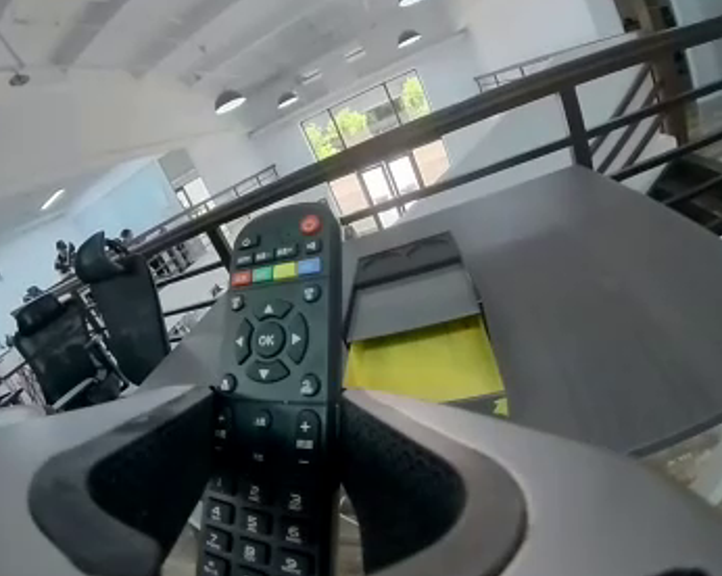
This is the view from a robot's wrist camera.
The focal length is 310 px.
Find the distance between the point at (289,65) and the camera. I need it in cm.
I'd estimate 522.3 centimeters.

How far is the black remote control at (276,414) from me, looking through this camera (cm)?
9.6 centimeters or so.

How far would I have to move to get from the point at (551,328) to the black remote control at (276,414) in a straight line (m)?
Roughly 0.437 meters.

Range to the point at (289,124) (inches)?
I'd say 240.4 inches.

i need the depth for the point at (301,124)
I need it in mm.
Its depth is about 6191 millimeters.

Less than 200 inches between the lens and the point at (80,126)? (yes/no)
Yes.

